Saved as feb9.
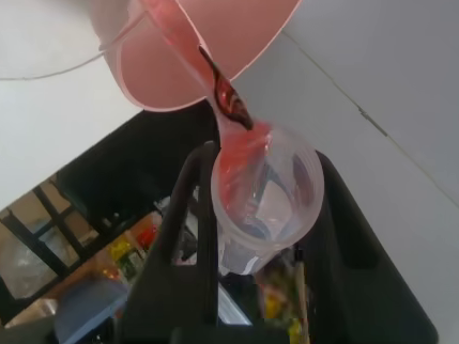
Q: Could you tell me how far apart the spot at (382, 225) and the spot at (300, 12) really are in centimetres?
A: ~29.9 cm
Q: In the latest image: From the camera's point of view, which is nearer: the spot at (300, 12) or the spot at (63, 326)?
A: the spot at (300, 12)
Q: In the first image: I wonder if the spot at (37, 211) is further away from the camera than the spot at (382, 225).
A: yes
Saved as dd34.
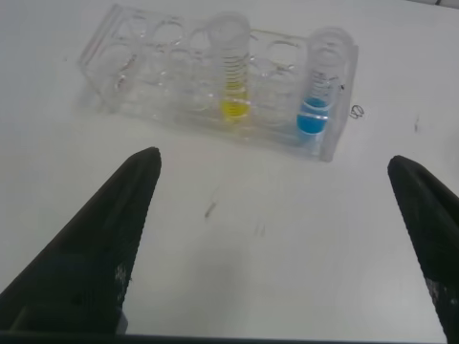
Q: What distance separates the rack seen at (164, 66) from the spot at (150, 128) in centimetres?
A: ~8.0 cm
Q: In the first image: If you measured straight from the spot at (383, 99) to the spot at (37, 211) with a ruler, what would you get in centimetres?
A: ~120.5 cm
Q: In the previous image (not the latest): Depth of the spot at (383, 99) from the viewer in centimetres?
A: ~35.2 cm
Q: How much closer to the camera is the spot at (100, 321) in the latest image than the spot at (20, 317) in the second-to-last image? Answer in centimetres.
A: 62.8 cm
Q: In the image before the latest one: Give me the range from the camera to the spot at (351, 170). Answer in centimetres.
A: ~46.5 cm
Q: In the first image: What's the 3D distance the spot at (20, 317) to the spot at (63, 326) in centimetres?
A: ~9.0 cm
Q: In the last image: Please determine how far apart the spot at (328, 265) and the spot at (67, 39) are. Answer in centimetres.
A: ~40.5 cm
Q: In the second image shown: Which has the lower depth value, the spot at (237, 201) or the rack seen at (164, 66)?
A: the spot at (237, 201)
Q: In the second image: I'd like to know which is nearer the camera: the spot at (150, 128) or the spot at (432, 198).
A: the spot at (432, 198)
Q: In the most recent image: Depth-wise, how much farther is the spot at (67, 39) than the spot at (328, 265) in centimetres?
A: ~14.1 cm
